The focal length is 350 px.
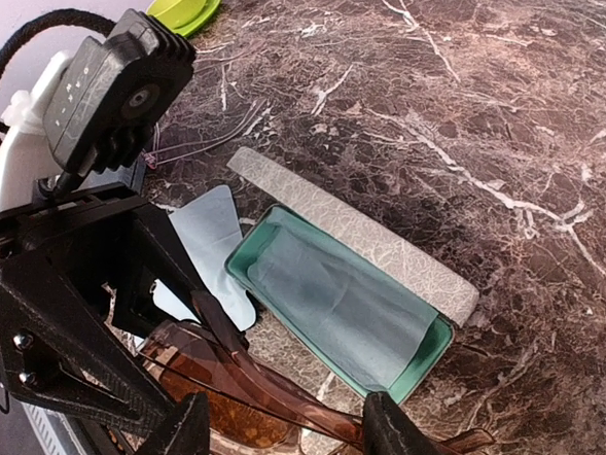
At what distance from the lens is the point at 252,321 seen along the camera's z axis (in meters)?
0.25

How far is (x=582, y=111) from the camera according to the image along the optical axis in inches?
8.49

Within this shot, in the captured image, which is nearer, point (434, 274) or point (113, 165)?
point (113, 165)

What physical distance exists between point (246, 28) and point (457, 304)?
444mm

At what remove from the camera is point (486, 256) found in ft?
0.69

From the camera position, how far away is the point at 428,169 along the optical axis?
25.0 centimetres

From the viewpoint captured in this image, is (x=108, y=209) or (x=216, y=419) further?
(x=108, y=209)

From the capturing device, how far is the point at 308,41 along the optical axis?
1.188 feet

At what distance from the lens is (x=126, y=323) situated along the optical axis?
0.16 meters

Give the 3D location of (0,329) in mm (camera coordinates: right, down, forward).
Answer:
(-97, 33, 81)

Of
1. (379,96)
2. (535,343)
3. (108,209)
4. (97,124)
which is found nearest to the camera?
(97,124)

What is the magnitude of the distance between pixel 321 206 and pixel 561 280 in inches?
6.44

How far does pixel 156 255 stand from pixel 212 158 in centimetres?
21.7

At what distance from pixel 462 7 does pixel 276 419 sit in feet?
1.32

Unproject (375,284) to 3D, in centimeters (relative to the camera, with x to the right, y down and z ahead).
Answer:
(4.5, 3.5, 21.3)

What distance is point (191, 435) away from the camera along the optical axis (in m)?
0.08

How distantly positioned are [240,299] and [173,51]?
0.666ft

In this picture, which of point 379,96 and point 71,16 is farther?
point 379,96

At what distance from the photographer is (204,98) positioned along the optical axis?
1.278 feet

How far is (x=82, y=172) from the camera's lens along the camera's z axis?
0.325ft

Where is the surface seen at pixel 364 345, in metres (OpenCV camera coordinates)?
(0.039, 0.074, 0.212)

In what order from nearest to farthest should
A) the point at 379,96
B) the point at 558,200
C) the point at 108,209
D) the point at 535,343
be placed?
the point at 108,209 < the point at 535,343 < the point at 558,200 < the point at 379,96

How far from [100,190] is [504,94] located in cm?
29.8
